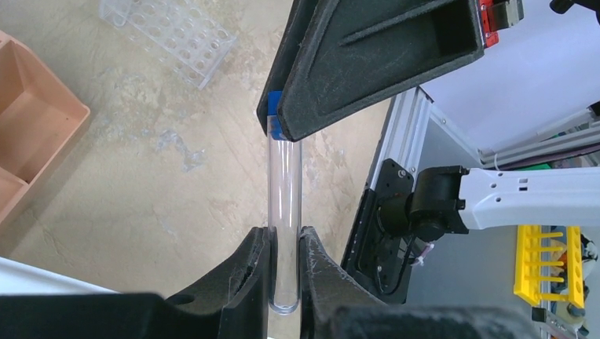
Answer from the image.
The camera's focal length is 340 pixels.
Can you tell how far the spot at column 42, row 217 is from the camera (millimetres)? 303 millimetres
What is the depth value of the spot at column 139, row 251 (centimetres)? 33.9 centimetres
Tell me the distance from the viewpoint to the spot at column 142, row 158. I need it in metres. 0.363 metres
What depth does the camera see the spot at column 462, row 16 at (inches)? 4.7 inches
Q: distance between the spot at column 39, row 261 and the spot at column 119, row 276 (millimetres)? 66 millimetres
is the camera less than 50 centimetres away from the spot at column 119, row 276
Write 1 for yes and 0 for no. 1
